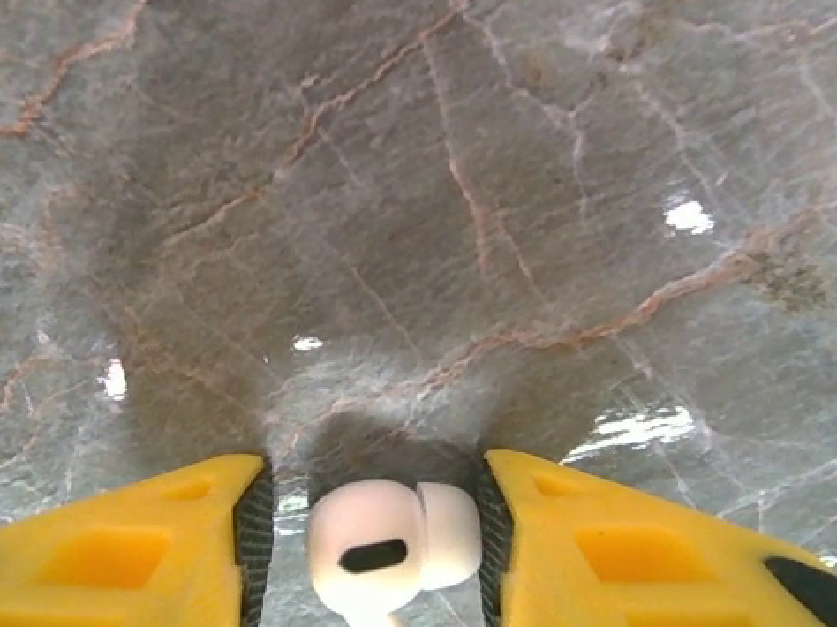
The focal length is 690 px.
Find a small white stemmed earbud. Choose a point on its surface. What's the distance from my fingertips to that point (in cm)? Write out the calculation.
Where the fingertips would meet: at (373, 481), depth ~ 9.3 cm
Small white stemmed earbud: at (389, 541), depth ~ 8.3 cm
Forward = object depth - fingertip depth = 8.3 - 9.3 = -1.0 cm
Right of the fingertips ~ 0.2 cm
Down from the fingertips ~ 0.3 cm
Total distance = sqrt(forward**2 + right**2 + down**2) = sqrt((-1.0)**2 + 0.2**2 + 0.3**2) = 1.1 cm
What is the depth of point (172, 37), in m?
0.07
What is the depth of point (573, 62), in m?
0.07
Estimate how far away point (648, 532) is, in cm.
6.9
